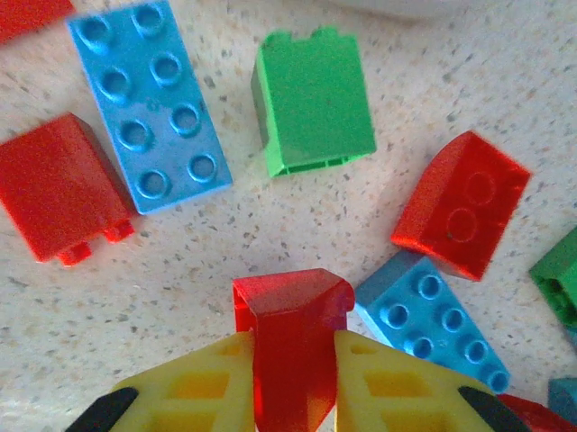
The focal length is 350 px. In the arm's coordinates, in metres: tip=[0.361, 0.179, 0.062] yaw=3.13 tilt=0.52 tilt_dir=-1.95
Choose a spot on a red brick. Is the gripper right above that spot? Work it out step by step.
Red brick: pixel (293, 310)
Where the gripper would land: (295, 350)
Offset right in the picture ≈ -0.004 m
Offset up in the picture ≈ 0.014 m
Picture right, in the arm's axes = (cos(yaw), sin(yaw)) = (cos(3.13), sin(3.13)) = (-1.000, 0.012)
Picture up, in the arm's axes = (-sin(yaw), cos(yaw)) = (-0.012, -1.000)
Move = offset right × picture right + offset up × picture up = -0.004 × (-1.000, 0.012) + 0.014 × (-0.012, -1.000) = (0.004, -0.014) m
Target = tip + move = (0.361, 0.179) + (0.004, -0.014) = (0.365, 0.165) m
Distance to move = √(0.004² + (-0.014)²) = 0.015 m
Lined up (within 0.02 m)? 0.015 < 0.02, so yes
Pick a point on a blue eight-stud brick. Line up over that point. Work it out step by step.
Blue eight-stud brick: pixel (149, 108)
Where the gripper would land: (295, 350)
Offset right in the picture ≈ -0.042 m
Offset up in the picture ≈ 0.071 m
Picture right, in the arm's axes = (cos(yaw), sin(yaw)) = (cos(3.13), sin(3.13)) = (-1.000, 0.012)
Picture up, in the arm's axes = (-sin(yaw), cos(yaw)) = (-0.012, -1.000)
Move = offset right × picture right + offset up × picture up = -0.042 × (-1.000, 0.012) + 0.071 × (-0.012, -1.000) = (0.041, -0.072) m
Target = tip + move = (0.361, 0.179) + (0.041, -0.072) = (0.402, 0.107) m
Distance to move = √(0.041² + (-0.072)²) = 0.083 m
Lined up already (within 0.02 m)? 0.083 ≥ 0.02, so no
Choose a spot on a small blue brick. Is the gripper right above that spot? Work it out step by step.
Small blue brick: pixel (433, 319)
Where the gripper would land: (295, 350)
Offset right in the picture ≈ 0.058 m
Offset up in the picture ≈ -0.002 m
Picture right, in the arm's axes = (cos(yaw), sin(yaw)) = (cos(3.13), sin(3.13)) = (-1.000, 0.012)
Picture up, in the arm's axes = (-sin(yaw), cos(yaw)) = (-0.012, -1.000)
Move = offset right × picture right + offset up × picture up = 0.058 × (-1.000, 0.012) + (-0.002) × (-0.012, -1.000) = (-0.058, 0.003) m
Target = tip + move = (0.361, 0.179) + (-0.058, 0.003) = (0.303, 0.182) m
Distance to move = √((-0.058)² + 0.003²) = 0.058 m
Lined up (within 0.02 m)? 0.058 ≥ 0.02, so no
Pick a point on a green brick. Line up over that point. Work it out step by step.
Green brick: pixel (311, 99)
Where the gripper would land: (295, 350)
Offset right in the picture ≈ 0.008 m
Offset up in the picture ≈ 0.072 m
Picture right, in the arm's axes = (cos(yaw), sin(yaw)) = (cos(3.13), sin(3.13)) = (-1.000, 0.012)
Picture up, in the arm's axes = (-sin(yaw), cos(yaw)) = (-0.012, -1.000)
Move = offset right × picture right + offset up × picture up = 0.008 × (-1.000, 0.012) + 0.072 × (-0.012, -1.000) = (-0.009, -0.072) m
Target = tip + move = (0.361, 0.179) + (-0.009, -0.072) = (0.352, 0.107) m
Distance to move = √((-0.009)² + (-0.072)²) = 0.073 m
Lined up already (within 0.02 m)? 0.073 ≥ 0.02, so no
